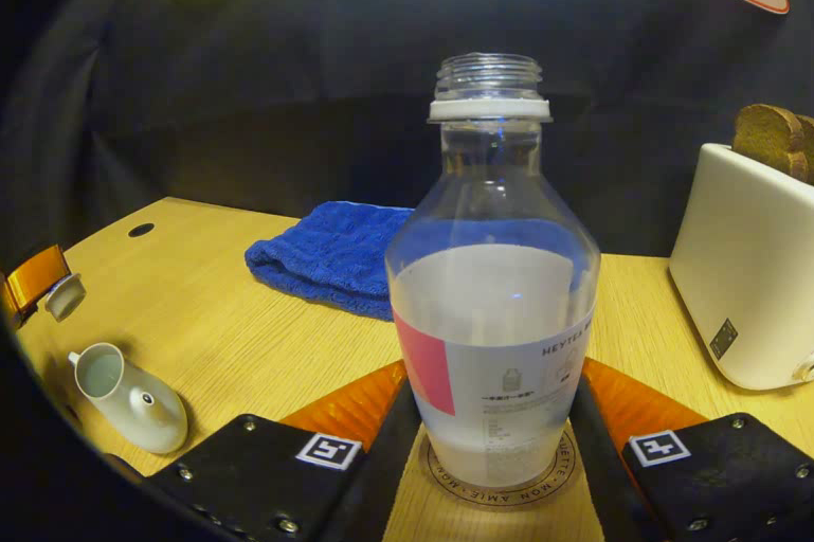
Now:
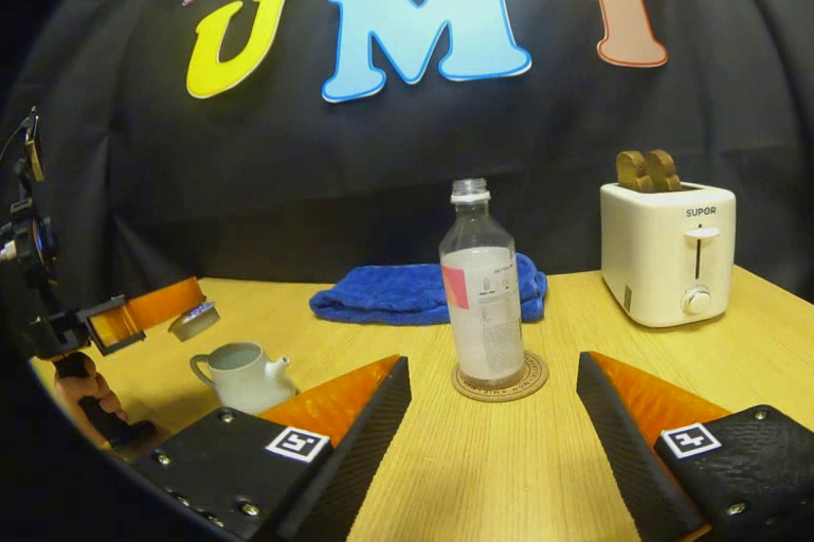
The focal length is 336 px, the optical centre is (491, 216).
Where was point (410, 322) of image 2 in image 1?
[374, 313]
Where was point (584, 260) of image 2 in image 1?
[646, 239]
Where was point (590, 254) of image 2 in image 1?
[656, 232]
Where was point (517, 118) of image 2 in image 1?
[591, 21]
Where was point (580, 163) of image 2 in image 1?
[669, 102]
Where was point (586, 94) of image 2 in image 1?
[690, 17]
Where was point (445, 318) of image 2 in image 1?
hidden
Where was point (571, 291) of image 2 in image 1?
[624, 284]
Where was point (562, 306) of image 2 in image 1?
[611, 319]
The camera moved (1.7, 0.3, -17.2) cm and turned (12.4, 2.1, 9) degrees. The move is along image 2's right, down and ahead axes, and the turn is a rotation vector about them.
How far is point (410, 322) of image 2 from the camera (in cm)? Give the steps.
Match in image 1: (374, 313)
Lens distortion: too large to triangulate
Depth by eye: about 37.7 cm
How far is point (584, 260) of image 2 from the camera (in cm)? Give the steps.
Match in image 1: (646, 239)
Lens distortion: too large to triangulate
Depth by eye: about 51.3 cm
